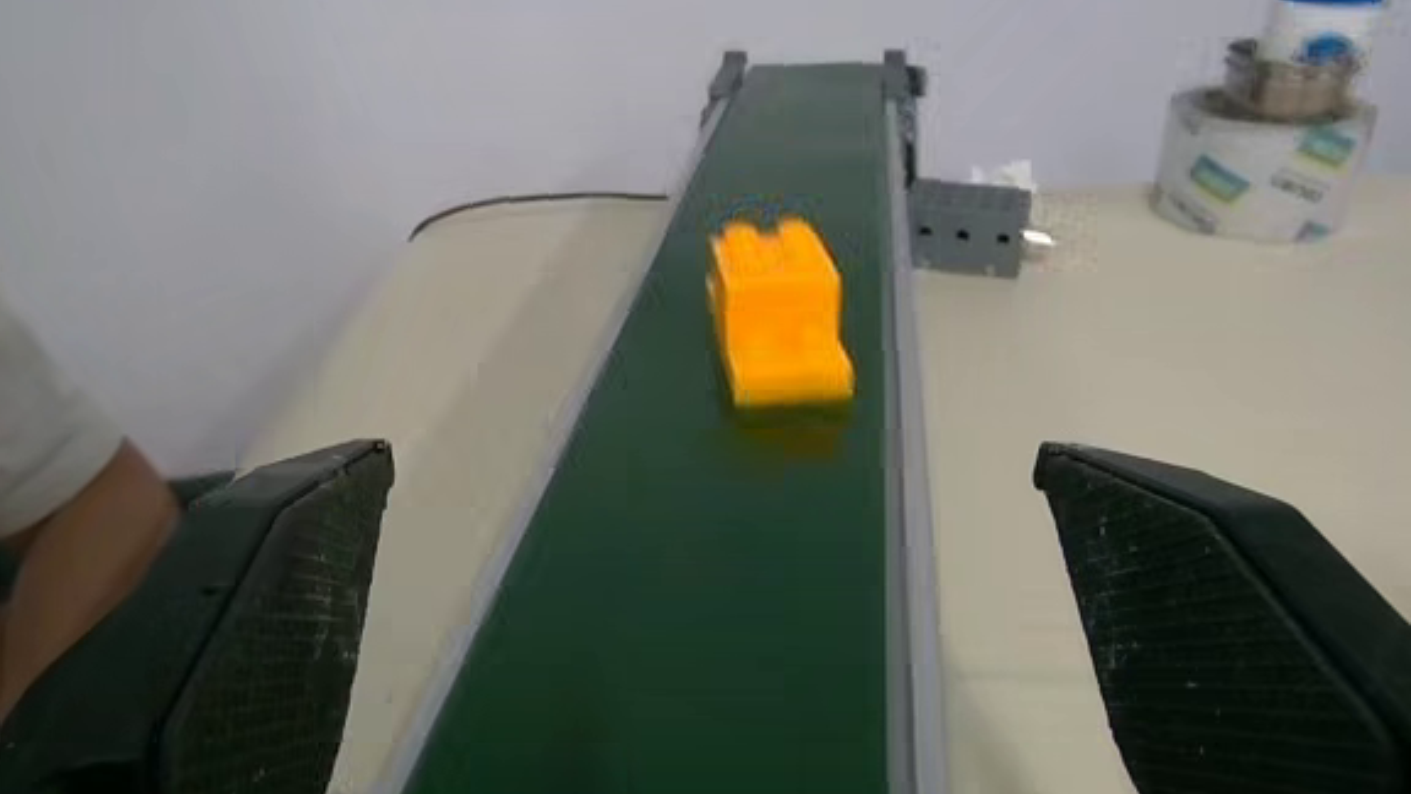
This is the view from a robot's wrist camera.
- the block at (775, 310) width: 32 mm
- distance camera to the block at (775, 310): 246 mm
